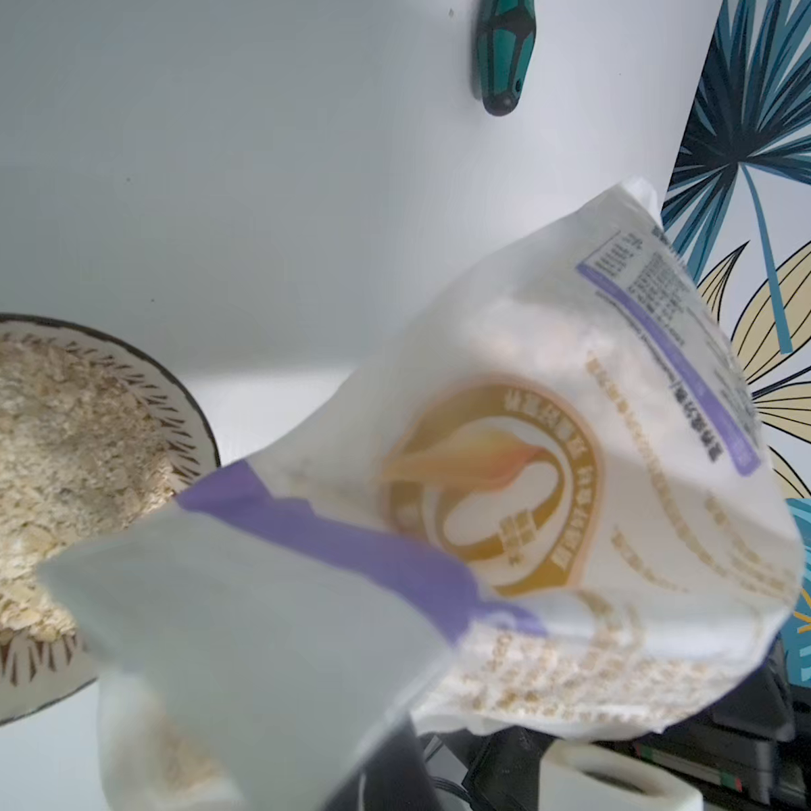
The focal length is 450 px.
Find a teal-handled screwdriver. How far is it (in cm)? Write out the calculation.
Location: (511, 43)
Endpoints: (476, 58), (530, 58)
Apparent size = 530 - 476 = 54 px
Actual size ≈ 2.8 cm
Distance from the camera = focal length * actual size / apparent size = 450 * 2.8 / 54 = 23.3 cm
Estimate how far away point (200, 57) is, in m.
0.168
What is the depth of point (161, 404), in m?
0.152
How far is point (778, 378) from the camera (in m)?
0.472
